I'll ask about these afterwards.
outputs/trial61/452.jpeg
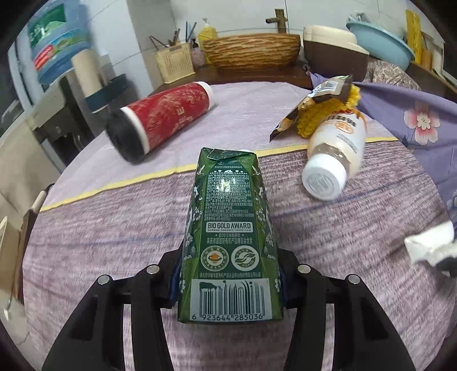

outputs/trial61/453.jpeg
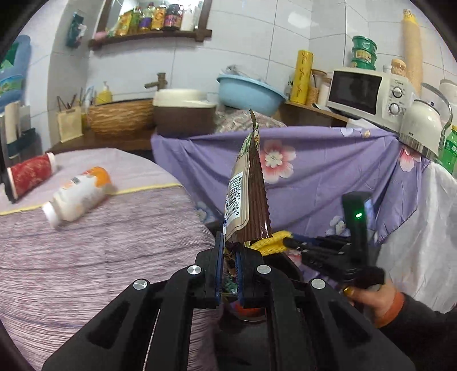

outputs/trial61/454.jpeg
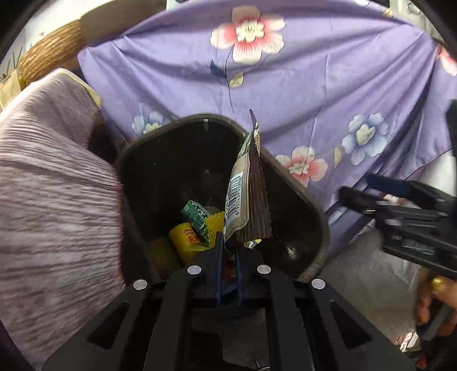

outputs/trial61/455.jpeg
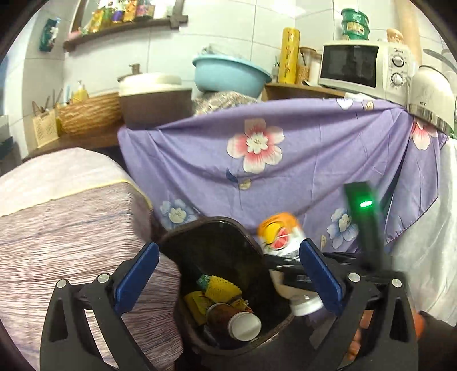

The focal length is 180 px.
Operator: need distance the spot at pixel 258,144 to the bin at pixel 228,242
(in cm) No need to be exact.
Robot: approx. 28 centimeters
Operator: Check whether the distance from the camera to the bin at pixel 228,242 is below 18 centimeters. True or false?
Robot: false
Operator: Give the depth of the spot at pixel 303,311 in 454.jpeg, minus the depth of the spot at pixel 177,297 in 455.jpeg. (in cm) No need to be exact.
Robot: -13 centimeters
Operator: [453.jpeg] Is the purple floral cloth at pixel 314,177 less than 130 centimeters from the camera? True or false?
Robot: true
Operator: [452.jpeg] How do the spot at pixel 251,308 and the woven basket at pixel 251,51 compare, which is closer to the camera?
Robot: the spot at pixel 251,308
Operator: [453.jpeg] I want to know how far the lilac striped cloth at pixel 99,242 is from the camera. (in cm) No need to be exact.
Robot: approx. 19 centimeters
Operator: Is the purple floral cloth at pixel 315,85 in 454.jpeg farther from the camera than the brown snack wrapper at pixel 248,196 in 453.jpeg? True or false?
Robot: true
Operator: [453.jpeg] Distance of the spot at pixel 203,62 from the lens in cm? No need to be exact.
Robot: approx. 82 centimeters
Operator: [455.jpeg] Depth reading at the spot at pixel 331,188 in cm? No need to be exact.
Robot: approx. 41 centimeters
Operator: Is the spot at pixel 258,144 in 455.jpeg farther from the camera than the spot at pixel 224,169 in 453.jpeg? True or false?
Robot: false
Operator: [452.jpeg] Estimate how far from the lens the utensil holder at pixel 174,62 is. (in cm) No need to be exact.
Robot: approx. 54 centimeters
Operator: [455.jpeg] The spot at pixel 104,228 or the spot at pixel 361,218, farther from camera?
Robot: the spot at pixel 104,228
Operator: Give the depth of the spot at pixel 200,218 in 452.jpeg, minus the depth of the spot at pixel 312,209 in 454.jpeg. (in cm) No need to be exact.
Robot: -11 centimeters
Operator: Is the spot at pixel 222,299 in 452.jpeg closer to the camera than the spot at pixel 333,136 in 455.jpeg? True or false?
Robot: true
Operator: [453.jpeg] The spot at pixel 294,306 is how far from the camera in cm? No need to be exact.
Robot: approx. 5 centimeters
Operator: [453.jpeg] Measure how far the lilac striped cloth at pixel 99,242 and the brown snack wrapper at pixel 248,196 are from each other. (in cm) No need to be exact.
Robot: approx. 23 centimeters
